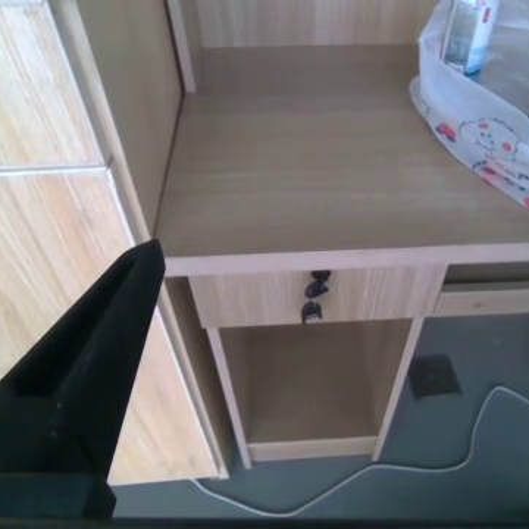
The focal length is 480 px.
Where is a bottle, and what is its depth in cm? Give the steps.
Pixel: (466, 50)
Edges: (447, 30), (488, 40)
Size in the image = sqrt((488 - 447)^2 + (40 - 30)^2) = 42 px
Physical size: about 4.9 cm
Distance = focal length * physical size / size in the image = 480 * 4.9 / 42 = 56.0 cm
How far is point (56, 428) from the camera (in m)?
0.08
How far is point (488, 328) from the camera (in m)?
1.21
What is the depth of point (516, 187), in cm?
52.4
